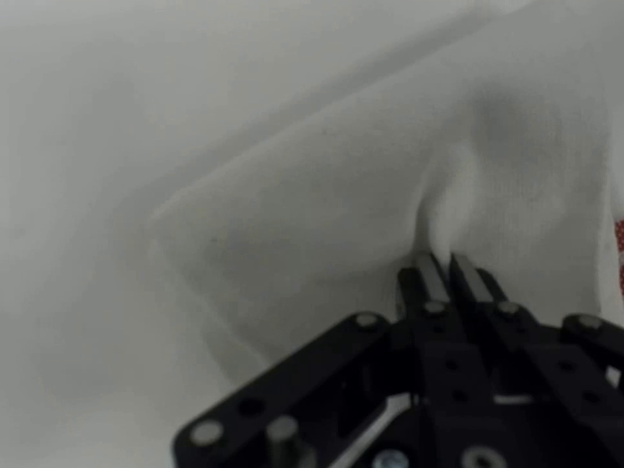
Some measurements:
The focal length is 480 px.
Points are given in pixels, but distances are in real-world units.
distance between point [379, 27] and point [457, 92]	0.036 metres.
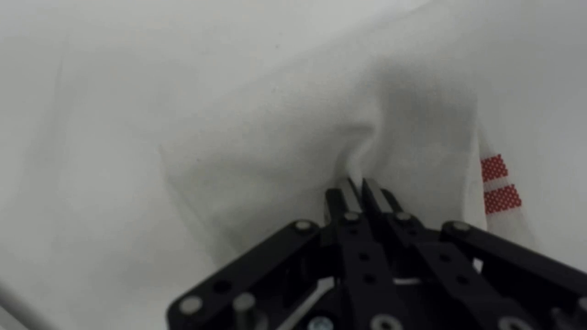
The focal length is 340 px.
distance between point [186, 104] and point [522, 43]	0.172 metres.
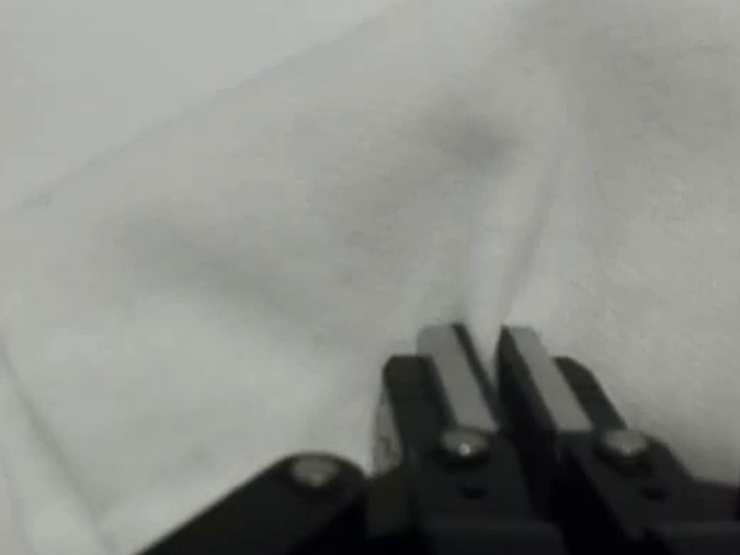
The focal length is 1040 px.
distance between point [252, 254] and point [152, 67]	0.064 metres.
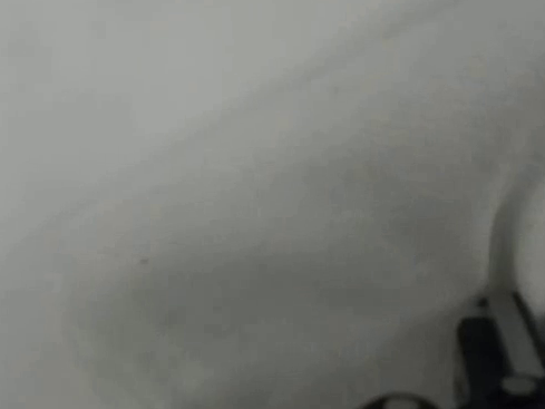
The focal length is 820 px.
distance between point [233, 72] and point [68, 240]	0.051 metres.
